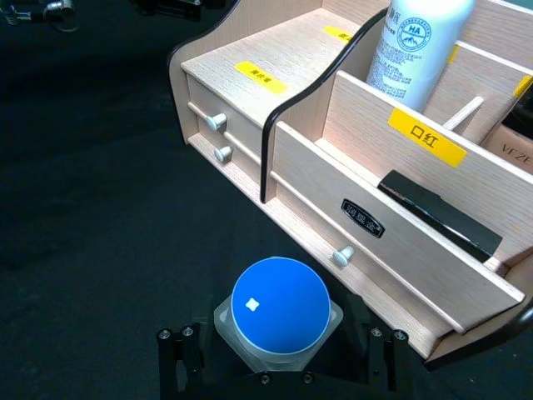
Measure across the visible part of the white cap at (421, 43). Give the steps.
Real size ≈ 4.4 cm
Edge pixels: (384, 25), (449, 57)
Size in pixels = √((449 − 384)² + (57 − 25)²) = 72 px
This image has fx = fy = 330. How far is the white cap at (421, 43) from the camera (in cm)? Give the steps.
Distance = focal length × real size / size in pixels = 330 × 4.4 / 72 = 20.2 cm
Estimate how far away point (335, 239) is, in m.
0.238
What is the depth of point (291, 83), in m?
0.251
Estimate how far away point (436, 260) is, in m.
0.168
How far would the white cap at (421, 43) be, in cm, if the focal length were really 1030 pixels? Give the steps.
Distance = focal length × real size / size in pixels = 1030 × 4.4 / 72 = 62.9 cm
